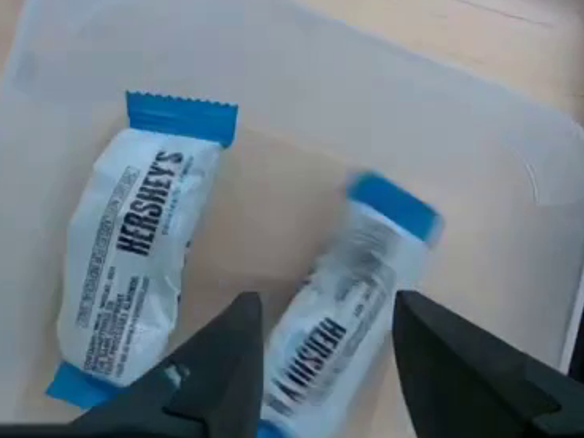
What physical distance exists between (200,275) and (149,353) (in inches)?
1.20

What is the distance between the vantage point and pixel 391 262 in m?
0.15

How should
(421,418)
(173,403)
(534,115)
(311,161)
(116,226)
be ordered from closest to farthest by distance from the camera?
(173,403), (421,418), (116,226), (311,161), (534,115)

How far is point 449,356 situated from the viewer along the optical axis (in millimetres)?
81

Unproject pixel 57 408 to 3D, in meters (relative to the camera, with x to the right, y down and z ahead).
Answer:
(-0.068, 0.055, 0.148)

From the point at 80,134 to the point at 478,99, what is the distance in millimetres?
136

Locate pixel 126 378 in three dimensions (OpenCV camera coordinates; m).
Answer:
(-0.044, 0.042, 0.136)

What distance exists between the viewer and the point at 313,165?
171mm

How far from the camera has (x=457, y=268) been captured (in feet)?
0.59

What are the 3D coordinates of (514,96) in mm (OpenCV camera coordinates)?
(83, -46, 192)

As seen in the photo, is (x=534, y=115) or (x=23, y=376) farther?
(x=534, y=115)

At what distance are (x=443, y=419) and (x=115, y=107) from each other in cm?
12.7

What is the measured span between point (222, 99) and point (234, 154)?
0.059 ft

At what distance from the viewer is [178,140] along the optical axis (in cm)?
14.6

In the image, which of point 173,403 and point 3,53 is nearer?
point 173,403

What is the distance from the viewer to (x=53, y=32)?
0.512 feet

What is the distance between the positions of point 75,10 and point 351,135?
0.09 m

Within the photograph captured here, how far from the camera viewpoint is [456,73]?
0.19m

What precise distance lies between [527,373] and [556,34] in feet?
0.56

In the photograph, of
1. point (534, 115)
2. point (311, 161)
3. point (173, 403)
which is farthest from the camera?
point (534, 115)

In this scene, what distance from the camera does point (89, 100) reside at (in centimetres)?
15.7

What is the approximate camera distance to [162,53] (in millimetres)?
163
